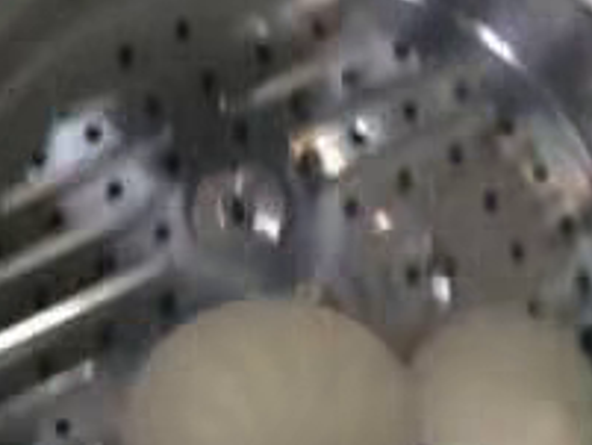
The point at (419, 190) — depth? I need it in millimeters. Tell me briefly.
I'd estimate 389 mm.
Kindly provide the distance between the point at (42, 337) and the point at (452, 299). I need it in millimeters. Tell me briefly.
I'd say 157 mm.
Need to know the nearer one: the point at (36, 36) or the point at (537, 98). Tell me briefly.
The point at (36, 36) is nearer the lens.
What depth does the camera see the point at (293, 30) at? I need it in millimeters. Tell me briefly.
Somewhere near 392 mm.
